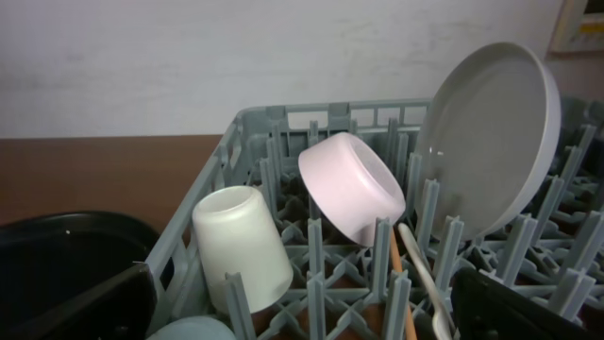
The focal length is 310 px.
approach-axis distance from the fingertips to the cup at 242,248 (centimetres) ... 10.9
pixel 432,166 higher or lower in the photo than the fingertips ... higher
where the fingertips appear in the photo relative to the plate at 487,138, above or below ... below
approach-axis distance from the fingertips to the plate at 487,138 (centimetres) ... 20.1
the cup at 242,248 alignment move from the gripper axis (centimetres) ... left by 4.3; down by 7.6
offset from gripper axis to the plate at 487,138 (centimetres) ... right by 17.5; down by 2.1
